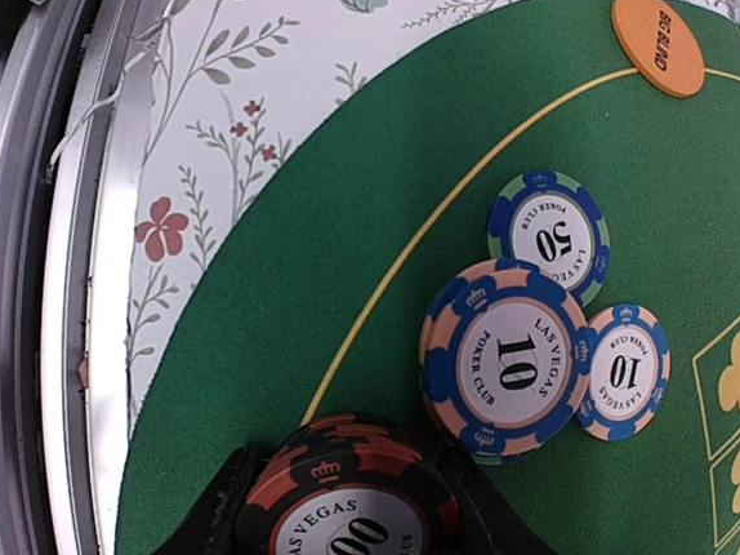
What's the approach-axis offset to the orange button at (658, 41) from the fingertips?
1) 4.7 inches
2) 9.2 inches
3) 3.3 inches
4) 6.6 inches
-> 3
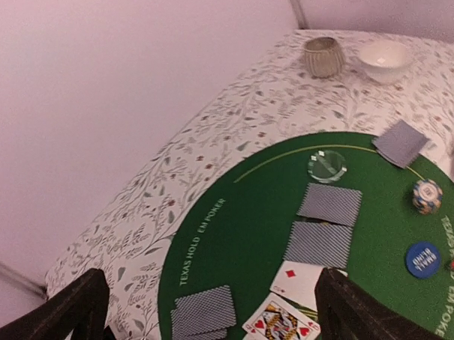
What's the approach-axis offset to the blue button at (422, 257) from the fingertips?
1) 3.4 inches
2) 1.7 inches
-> 1
